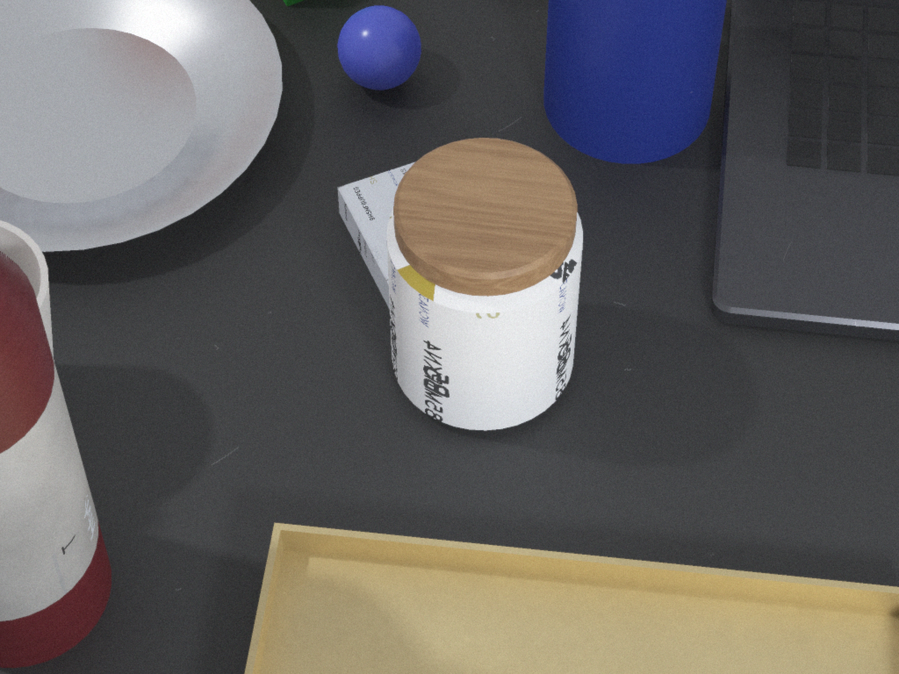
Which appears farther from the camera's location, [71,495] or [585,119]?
[585,119]

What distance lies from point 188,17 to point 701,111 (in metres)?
0.264

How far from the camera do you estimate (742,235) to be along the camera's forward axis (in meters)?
0.945

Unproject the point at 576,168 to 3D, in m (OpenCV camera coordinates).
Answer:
(0.062, -0.082, 0.985)

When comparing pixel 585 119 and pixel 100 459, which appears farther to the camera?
pixel 585 119

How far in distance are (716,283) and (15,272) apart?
1.165 ft

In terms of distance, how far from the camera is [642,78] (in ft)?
3.077

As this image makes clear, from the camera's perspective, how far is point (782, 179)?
0.965m

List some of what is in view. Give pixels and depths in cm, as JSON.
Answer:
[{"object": "jar", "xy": [484, 283], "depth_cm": 80.8}]

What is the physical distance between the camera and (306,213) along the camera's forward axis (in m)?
0.969

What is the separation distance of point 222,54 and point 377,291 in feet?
0.531

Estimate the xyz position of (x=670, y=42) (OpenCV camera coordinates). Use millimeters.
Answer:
(100, -134, 921)

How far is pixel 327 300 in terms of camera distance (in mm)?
938

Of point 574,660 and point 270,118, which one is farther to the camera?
point 270,118

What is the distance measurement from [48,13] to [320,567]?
354 millimetres

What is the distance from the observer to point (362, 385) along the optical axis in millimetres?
910

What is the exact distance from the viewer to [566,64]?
0.954 m

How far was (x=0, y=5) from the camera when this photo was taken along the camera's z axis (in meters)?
1.033
